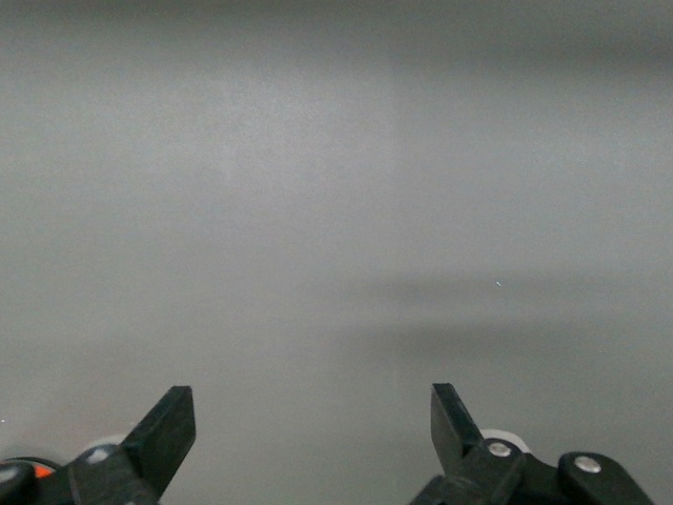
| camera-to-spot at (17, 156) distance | 52.7 cm. |
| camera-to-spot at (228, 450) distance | 58.9 cm. |
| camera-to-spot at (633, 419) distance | 57.0 cm. |
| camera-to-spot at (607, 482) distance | 9.1 cm. |
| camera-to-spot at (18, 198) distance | 53.6 cm. |
